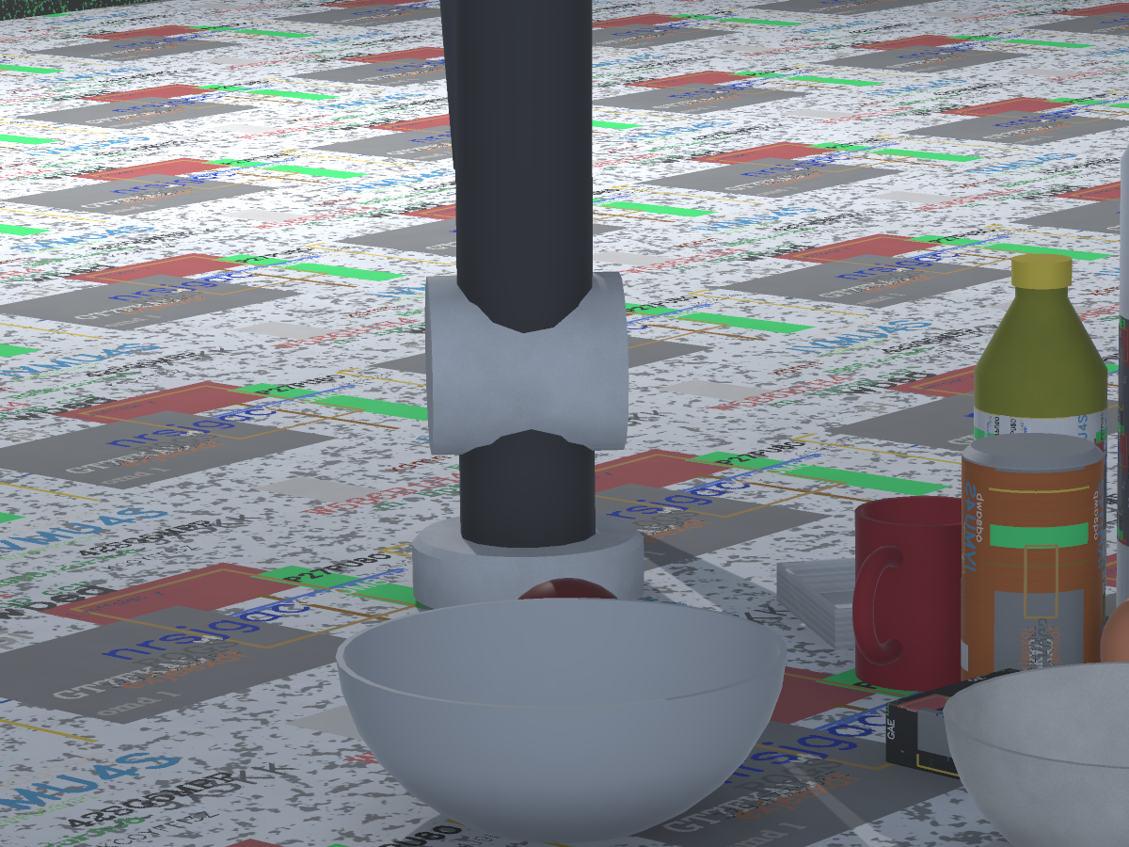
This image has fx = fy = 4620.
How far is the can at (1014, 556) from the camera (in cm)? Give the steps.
Physical span: about 6.5 cm
Edges: (962, 556), (1102, 557)
Span in pixels = sqrt((1102 - 962)^2 + (557 - 556)^2) = 140 px
Distance = focal length * physical span / span in pixels = 4620 * 6.5 / 140 = 214.5 cm
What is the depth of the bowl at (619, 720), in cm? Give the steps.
Physical span: about 17.5 cm
Edges: (354, 720), (769, 720)
Span in pixels = 769 - 354 = 415 px
Distance = focal length * physical span / span in pixels = 4620 * 17.5 / 415 = 194.8 cm
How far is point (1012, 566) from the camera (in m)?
2.138
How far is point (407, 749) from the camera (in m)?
1.926
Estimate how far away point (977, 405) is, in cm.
230.9
